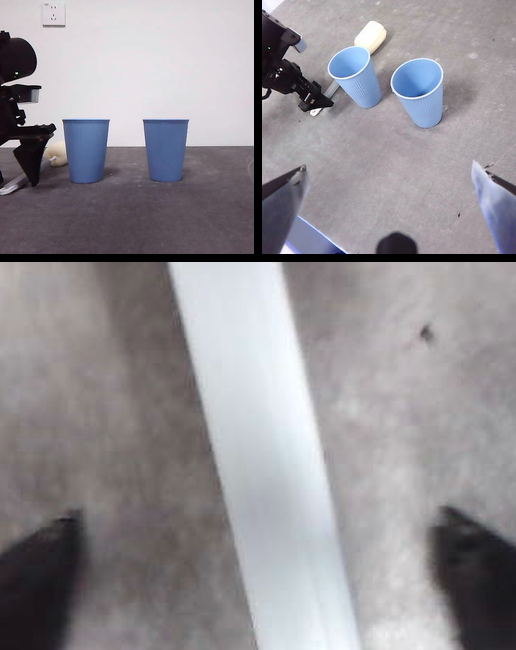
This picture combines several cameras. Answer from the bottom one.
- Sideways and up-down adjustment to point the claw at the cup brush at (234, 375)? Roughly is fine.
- Left 0 cm, then up 3 cm.
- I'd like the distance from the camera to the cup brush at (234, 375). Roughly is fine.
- 12 cm.
